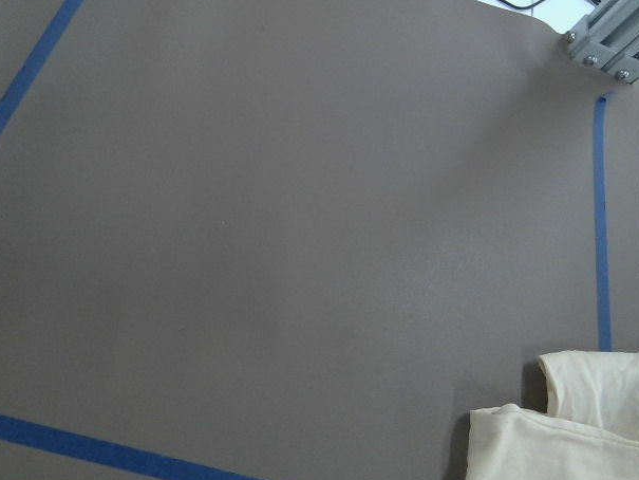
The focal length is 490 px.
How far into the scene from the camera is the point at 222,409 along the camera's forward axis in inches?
9.76

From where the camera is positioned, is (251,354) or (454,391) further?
(454,391)

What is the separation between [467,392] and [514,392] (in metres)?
0.032

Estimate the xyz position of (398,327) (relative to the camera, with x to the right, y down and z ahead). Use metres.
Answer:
(0.047, 0.051, 0.289)

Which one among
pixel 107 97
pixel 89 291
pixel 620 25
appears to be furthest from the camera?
pixel 620 25

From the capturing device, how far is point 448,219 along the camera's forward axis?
0.327 m

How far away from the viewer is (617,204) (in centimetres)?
37.4

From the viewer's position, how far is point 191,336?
10.13 inches

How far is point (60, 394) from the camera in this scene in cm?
23.2

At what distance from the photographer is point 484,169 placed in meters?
0.352

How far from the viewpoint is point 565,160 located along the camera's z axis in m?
0.376

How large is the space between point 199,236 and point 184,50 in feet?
0.433

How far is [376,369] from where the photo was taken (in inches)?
10.89

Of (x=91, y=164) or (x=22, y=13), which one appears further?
(x=22, y=13)

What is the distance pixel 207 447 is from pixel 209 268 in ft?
0.303

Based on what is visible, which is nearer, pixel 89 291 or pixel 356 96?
pixel 89 291

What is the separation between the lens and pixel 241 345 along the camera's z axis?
26.2 centimetres

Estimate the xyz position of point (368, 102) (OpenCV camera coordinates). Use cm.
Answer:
(3.4, -9.7, 34.7)

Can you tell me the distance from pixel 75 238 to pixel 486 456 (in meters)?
0.254

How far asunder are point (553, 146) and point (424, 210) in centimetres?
13.4

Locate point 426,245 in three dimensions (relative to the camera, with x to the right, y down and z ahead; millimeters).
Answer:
(68, 4, 316)

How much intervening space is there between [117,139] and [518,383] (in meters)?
0.279

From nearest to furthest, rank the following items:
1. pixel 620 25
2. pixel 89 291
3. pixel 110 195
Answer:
pixel 89 291
pixel 110 195
pixel 620 25
